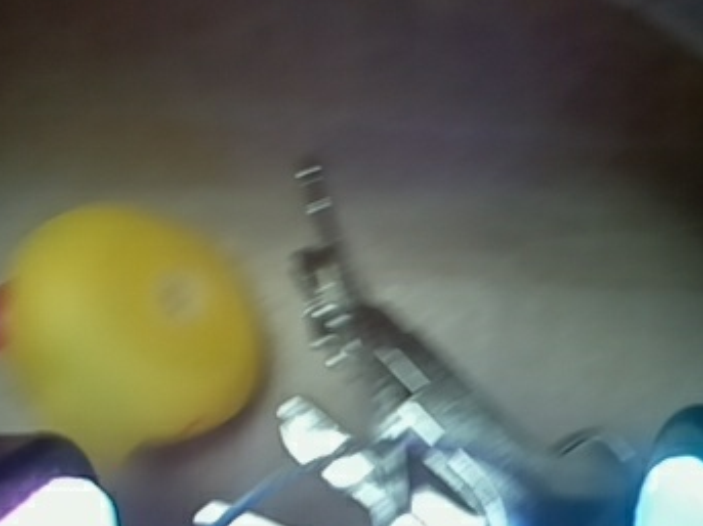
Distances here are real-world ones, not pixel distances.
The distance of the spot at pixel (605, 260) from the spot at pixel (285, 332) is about 52 mm.
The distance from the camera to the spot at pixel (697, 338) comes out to 104 mm.
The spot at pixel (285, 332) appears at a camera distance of 105 mm.
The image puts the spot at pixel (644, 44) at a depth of 115 mm.
